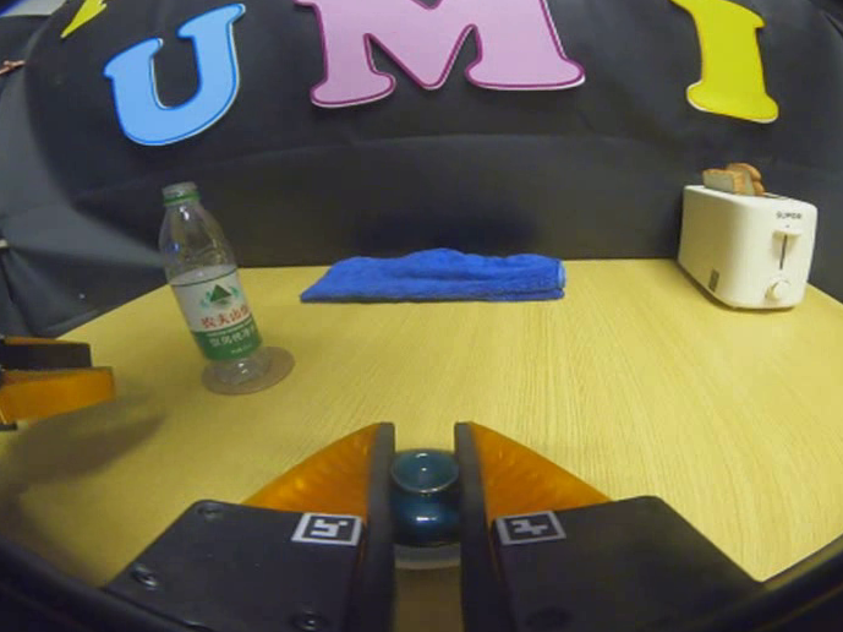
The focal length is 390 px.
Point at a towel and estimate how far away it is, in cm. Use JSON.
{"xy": [438, 276], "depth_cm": 59.4}
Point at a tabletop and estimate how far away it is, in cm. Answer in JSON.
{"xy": [616, 376], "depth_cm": 32.9}
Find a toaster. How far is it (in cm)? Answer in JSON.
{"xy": [748, 245], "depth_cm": 35.6}
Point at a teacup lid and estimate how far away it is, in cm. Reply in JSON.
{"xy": [423, 474], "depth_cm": 10.9}
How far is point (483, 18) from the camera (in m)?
0.426
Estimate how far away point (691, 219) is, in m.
0.510
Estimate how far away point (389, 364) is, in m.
0.402
